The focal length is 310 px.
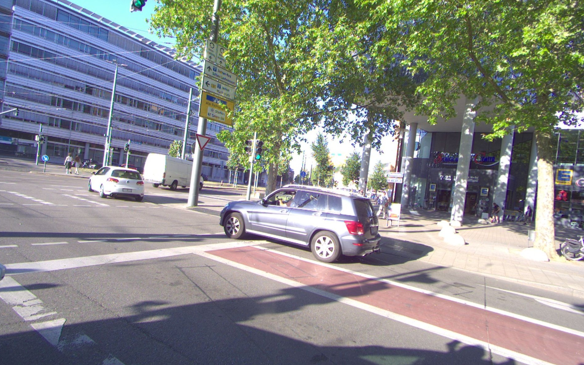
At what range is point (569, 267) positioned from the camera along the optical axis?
953 centimetres

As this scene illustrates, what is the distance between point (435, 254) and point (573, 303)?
11.5ft

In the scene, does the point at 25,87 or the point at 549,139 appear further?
the point at 25,87

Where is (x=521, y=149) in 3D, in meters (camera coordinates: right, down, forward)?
(24.88, -3.48, 33.16)

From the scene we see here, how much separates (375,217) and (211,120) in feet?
35.0

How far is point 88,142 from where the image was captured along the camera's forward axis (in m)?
54.6

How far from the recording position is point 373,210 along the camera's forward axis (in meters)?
6.87

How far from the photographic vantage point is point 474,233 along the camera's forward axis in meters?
17.9

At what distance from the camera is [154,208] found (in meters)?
12.7

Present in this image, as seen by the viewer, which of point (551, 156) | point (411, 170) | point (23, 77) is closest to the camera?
point (551, 156)

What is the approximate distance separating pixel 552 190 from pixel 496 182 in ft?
72.3

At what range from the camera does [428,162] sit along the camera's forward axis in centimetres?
3832

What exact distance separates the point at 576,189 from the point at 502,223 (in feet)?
35.7

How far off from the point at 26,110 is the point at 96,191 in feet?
156

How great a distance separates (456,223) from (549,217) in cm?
1060

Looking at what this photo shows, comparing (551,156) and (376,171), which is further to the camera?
(376,171)

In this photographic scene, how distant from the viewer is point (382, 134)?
22.6 m

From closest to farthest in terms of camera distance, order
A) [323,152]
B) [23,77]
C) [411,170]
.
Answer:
[411,170] → [323,152] → [23,77]

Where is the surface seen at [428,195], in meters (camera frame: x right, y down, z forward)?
(15.84, 1.51, 35.37)

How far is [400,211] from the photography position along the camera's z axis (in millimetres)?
16701

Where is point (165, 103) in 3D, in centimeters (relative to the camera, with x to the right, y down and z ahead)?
(-2700, -1619, 6593)

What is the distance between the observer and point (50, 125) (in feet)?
179

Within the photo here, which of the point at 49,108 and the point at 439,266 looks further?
the point at 49,108
